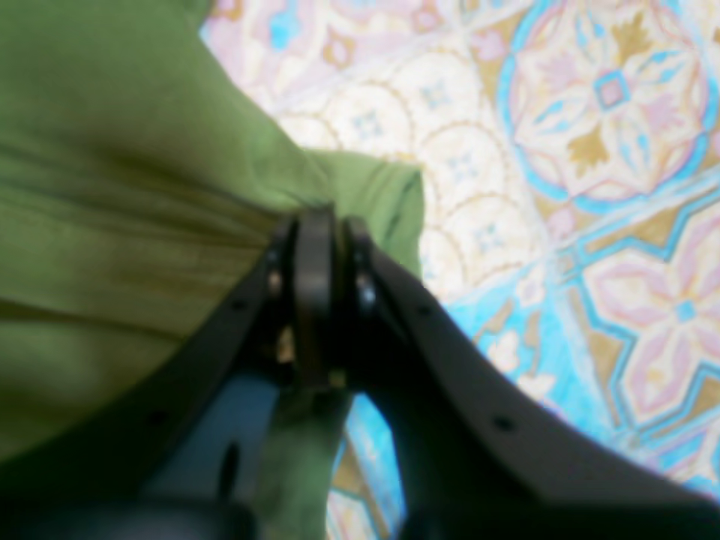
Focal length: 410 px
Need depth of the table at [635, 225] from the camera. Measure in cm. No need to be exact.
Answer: Roughly 17 cm
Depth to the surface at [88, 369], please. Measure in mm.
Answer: Roughly 130 mm
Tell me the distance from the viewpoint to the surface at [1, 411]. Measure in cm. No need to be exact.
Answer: Roughly 13 cm
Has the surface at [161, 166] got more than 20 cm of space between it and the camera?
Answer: No
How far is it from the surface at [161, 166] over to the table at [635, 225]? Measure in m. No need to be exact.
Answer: Roughly 0.17 m
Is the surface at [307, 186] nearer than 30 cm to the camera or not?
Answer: Yes
